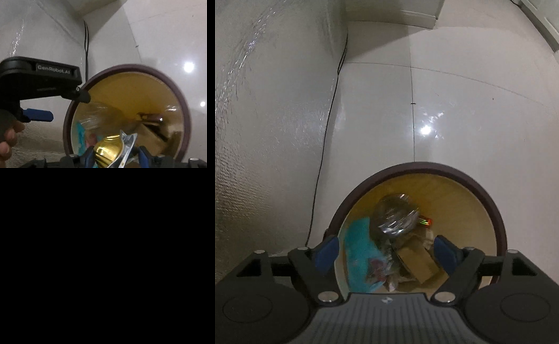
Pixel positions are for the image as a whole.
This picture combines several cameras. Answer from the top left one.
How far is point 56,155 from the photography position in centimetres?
38.7

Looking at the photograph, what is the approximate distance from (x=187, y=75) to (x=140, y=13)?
1.479 feet

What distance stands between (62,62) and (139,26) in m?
0.419

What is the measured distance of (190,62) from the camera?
0.524 m

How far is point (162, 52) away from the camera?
1.981 feet

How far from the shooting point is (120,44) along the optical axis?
726 millimetres

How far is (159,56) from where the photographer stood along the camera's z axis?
0.600 meters

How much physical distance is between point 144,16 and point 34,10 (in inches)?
20.89

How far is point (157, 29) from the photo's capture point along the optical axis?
66.7 cm

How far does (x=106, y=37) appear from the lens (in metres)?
0.790

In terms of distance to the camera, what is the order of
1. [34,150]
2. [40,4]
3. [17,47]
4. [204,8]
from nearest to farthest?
[34,150]
[17,47]
[40,4]
[204,8]

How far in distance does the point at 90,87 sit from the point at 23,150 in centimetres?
22.0

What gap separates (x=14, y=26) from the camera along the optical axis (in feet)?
1.279

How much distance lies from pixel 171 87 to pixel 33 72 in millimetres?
220

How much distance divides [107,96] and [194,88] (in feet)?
1.081

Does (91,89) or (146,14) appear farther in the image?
(146,14)

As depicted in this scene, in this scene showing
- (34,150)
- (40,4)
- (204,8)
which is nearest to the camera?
(34,150)

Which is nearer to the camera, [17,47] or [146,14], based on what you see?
[17,47]

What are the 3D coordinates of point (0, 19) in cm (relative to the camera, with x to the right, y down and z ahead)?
(-29.3, -19.8, 34.3)

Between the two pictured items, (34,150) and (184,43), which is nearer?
(34,150)

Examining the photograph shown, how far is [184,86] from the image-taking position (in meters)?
0.499

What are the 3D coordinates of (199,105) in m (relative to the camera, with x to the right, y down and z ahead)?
(0.317, 0.062, 0.444)

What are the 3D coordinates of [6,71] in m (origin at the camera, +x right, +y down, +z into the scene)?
(-0.089, -0.016, 0.123)
